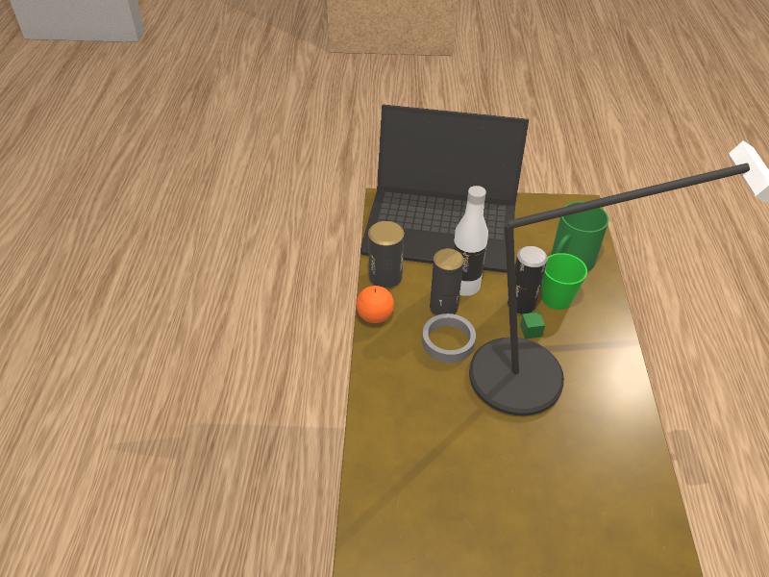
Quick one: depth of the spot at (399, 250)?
Somewhere near 1.31 metres.

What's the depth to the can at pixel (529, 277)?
Estimated at 1.25 metres.

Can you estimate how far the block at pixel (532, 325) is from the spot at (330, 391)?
About 0.82 metres, straight-line.

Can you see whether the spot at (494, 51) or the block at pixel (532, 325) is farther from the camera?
The spot at (494, 51) is farther.

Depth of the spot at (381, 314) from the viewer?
1.27 metres or so.

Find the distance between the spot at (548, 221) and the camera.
That's 1.51 metres.

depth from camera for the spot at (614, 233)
Its depth is about 2.40 metres.

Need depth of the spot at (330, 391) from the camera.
Looks like 1.94 metres.

